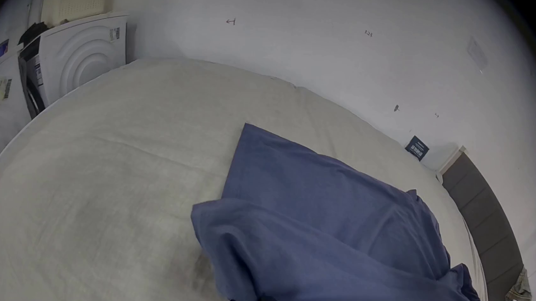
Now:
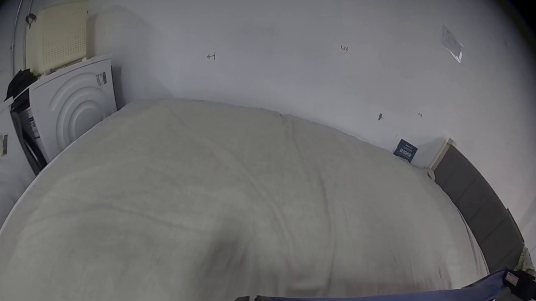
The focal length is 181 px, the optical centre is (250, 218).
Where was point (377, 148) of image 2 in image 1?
[389, 139]
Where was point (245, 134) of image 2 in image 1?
[255, 92]
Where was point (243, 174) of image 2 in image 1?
[247, 122]
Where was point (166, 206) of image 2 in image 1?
[156, 139]
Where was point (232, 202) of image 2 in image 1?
[230, 143]
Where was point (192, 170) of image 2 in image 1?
[192, 111]
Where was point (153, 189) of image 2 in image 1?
[146, 124]
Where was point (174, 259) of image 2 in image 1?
[151, 191]
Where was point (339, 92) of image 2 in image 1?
[357, 75]
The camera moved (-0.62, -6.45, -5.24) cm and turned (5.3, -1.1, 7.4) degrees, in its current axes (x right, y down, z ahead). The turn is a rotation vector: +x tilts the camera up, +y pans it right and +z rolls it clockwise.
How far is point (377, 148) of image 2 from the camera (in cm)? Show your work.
Same point in image 1: (389, 139)
Lens distortion: too large to triangulate
Estimated depth ≈ 82.8 cm
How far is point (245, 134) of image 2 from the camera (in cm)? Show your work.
Same point in image 1: (255, 92)
Lens distortion: too large to triangulate
Estimated depth ≈ 56.5 cm
